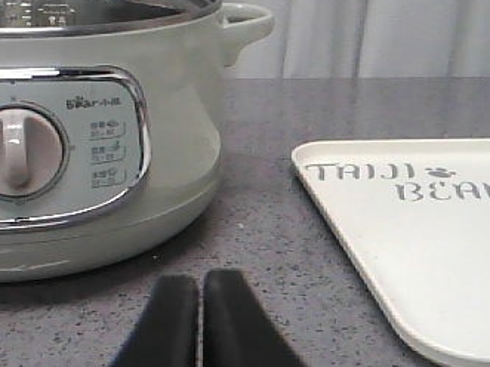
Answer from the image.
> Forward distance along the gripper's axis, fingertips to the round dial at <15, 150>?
Roughly 0.184 m ahead of the tips.
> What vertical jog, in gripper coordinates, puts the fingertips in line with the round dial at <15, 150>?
Go 0.046 m down.
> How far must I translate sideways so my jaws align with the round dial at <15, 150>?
About 0.072 m to the left.
